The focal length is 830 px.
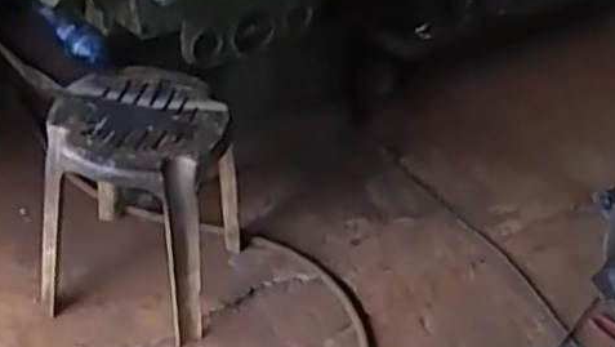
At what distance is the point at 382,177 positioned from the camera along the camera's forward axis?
2096mm

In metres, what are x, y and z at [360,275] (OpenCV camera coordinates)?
(0.121, 0.233, 1.892)

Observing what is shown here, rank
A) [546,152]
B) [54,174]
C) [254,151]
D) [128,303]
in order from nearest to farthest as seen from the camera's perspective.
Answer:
1. [54,174]
2. [128,303]
3. [254,151]
4. [546,152]

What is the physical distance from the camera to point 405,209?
6.767 ft

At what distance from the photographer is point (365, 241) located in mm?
1977

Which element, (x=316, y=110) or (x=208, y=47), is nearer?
(x=208, y=47)

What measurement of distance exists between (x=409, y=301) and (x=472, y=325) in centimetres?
14.9

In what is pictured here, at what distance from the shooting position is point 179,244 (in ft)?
4.973

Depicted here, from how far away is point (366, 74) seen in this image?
2.304 meters

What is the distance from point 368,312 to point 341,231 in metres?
0.246

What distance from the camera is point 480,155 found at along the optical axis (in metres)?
2.340

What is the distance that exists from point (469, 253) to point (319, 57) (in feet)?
2.169

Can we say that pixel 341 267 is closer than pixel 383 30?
Yes

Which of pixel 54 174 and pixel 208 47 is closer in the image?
pixel 54 174

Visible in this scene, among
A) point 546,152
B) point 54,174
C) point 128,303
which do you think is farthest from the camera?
point 546,152

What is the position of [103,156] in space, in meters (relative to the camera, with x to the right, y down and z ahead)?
(-0.353, -0.029, 1.455)

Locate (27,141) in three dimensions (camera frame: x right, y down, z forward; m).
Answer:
(-0.721, -0.083, 2.173)

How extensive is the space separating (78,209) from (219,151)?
20.68 inches

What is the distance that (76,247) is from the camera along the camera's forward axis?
184.0cm

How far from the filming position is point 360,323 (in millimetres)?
1809

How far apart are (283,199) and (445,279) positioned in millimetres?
440

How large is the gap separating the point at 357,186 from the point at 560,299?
0.555m

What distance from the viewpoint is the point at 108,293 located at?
5.782 ft
